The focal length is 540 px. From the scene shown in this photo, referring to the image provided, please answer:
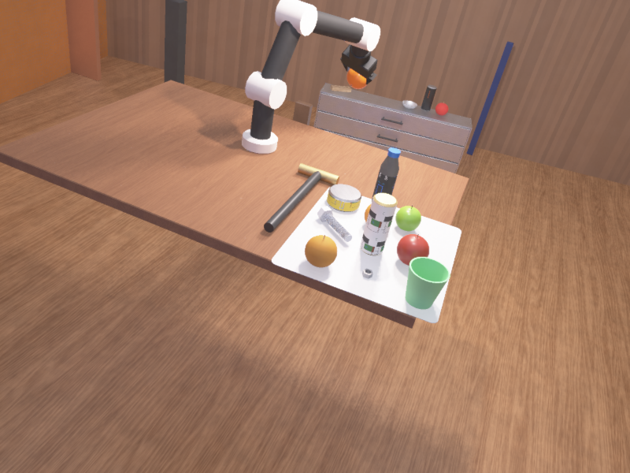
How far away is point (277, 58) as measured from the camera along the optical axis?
140.6cm

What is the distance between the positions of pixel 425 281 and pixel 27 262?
1794 mm

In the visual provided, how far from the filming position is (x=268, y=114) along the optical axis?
146.2 cm

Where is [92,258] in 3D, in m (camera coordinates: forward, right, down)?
(2.261, -0.939, 0.091)

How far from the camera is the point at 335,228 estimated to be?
122.2cm

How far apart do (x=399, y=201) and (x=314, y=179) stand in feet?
0.768

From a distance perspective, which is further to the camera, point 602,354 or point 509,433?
point 602,354

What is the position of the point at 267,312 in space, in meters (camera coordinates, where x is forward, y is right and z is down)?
(2.174, -0.193, 0.308)

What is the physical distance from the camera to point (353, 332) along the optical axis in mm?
2167

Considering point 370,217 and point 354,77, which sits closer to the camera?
point 370,217

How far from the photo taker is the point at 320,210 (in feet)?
4.125

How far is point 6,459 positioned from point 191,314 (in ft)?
2.527

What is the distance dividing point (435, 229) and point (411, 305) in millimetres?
321

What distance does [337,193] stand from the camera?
4.326 feet

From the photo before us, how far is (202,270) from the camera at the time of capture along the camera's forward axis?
7.621 feet

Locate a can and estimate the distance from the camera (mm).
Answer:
(378, 224), 1136 mm

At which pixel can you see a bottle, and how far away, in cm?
(387,173), 132.0 cm

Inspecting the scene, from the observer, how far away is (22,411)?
1.627 meters

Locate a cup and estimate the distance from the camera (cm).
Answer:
(421, 288), 102.5 cm

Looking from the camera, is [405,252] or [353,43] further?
[353,43]
